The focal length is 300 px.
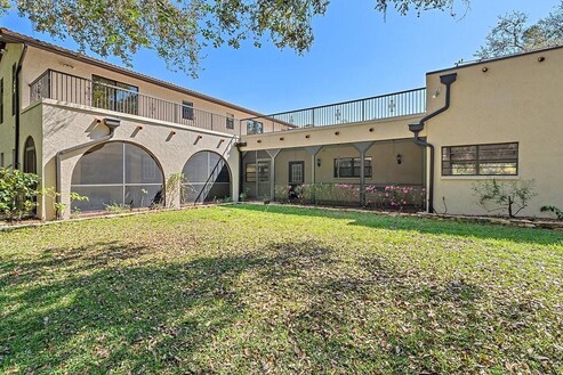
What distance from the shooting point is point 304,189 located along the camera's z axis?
48.3 ft

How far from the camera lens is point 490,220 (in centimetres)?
887

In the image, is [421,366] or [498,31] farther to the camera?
[498,31]

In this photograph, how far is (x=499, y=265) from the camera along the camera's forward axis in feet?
16.2

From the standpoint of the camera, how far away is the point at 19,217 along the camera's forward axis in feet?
28.5

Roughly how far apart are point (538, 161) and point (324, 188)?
303 inches

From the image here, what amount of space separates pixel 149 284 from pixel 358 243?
415 cm

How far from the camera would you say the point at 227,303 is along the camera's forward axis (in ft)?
12.1

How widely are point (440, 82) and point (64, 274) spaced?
1176 centimetres

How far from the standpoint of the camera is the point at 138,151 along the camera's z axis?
1144 centimetres

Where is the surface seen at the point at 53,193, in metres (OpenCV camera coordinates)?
(-7.03, 0.15, 9.01)

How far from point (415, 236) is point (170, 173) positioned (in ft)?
32.1

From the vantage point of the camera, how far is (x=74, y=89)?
1035cm

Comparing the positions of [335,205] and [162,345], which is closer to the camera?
[162,345]

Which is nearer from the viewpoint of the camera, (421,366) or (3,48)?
(421,366)

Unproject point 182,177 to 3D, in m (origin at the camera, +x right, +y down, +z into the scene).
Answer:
(-4.41, -0.49, 13.05)

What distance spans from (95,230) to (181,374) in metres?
6.76

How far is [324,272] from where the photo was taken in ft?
15.5

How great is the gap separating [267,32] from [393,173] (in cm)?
1024

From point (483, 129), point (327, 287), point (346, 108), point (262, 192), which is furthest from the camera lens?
point (262, 192)

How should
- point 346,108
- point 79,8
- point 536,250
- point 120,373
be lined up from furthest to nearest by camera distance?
point 346,108 → point 79,8 → point 536,250 → point 120,373

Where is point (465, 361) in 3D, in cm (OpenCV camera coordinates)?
(153, 145, 263)

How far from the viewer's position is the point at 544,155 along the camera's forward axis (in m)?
8.89
